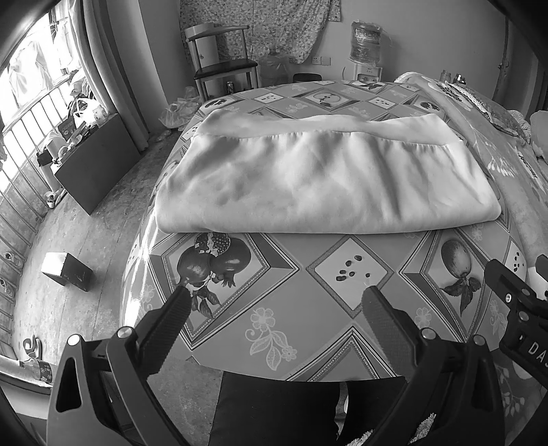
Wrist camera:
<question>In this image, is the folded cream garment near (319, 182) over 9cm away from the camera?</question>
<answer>yes</answer>
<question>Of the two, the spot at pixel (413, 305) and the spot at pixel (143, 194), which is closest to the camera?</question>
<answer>the spot at pixel (413, 305)</answer>
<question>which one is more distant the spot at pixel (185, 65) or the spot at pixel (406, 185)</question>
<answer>the spot at pixel (185, 65)</answer>
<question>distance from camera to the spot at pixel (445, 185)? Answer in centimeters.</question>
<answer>22.0cm</answer>
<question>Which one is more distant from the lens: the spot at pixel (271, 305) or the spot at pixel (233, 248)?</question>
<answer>the spot at pixel (233, 248)</answer>
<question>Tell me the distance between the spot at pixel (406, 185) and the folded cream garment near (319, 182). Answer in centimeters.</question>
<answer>11.5cm</answer>
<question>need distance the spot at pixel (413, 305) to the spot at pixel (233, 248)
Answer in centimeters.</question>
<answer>20.1cm</answer>
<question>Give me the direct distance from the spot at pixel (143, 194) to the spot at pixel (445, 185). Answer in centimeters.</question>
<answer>125.9cm</answer>
